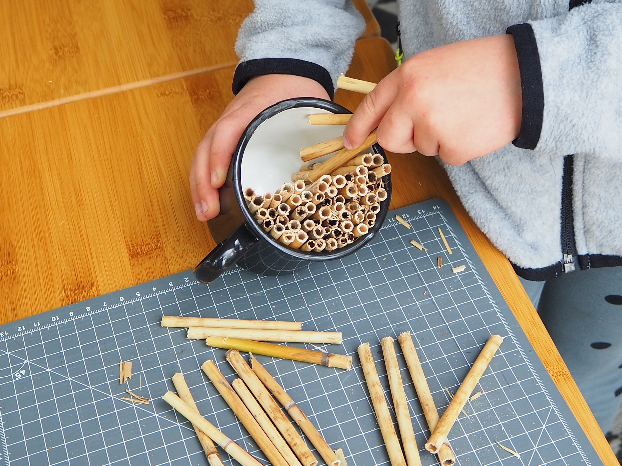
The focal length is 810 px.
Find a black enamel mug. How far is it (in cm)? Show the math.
Location: (268, 174)
Edges: (209, 282), (313, 99)
Size in pixels = √((313 − 209)² + (282 − 99)²) = 210 px
Physical size ≈ 11.5 cm
Depth = focal length × physical size / size in pixels = 810 × 11.5 / 210 = 44.4 cm
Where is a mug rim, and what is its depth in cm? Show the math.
Location: (245, 207)
Edges: (262, 112), (341, 257)
Size in pixels = √((341 − 262)² + (257 − 112)²) = 165 px
Physical size ≈ 8.8 cm
Depth = focal length × physical size / size in pixels = 810 × 8.8 / 165 = 43.2 cm
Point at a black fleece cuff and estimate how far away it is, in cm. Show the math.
Location: (529, 85)
Edges: (524, 23), (533, 148)
Size in pixels = √((533 − 524)² + (148 − 23)²) = 125 px
Physical size ≈ 6.2 cm
Depth = focal length × physical size / size in pixels = 810 × 6.2 / 125 = 40.2 cm
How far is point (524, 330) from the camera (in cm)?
46.8
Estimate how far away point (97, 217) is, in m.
0.498
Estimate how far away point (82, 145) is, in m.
0.525
